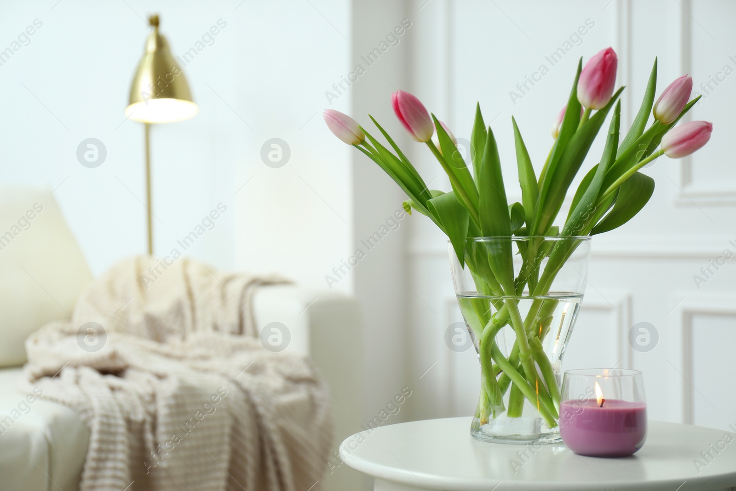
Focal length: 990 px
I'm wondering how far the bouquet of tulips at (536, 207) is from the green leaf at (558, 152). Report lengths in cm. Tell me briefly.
5.9 centimetres or so.
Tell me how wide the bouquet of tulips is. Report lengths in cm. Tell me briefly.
Somewhere near 38.0 centimetres.
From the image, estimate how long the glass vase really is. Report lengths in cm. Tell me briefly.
around 19.9 centimetres
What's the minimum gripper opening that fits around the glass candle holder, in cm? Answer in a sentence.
I'd put it at 8.4 centimetres.
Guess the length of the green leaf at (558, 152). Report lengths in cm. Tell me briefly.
Best guess, 17.6 centimetres.
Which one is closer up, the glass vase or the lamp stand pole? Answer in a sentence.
The glass vase is nearer.
